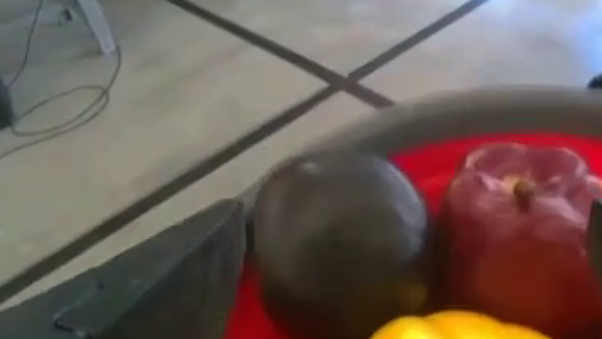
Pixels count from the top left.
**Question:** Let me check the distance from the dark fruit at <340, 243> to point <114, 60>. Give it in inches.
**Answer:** 113.0

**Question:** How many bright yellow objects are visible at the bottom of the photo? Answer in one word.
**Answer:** One

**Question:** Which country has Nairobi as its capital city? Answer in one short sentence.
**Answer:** Nairobi is the capital of Kenya.

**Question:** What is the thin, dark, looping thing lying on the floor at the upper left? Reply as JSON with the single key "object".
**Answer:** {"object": "cable"}

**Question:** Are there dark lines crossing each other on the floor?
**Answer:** Yes, dark lines cross on the pale floor.

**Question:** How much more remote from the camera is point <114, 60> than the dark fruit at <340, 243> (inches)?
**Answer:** 104.8

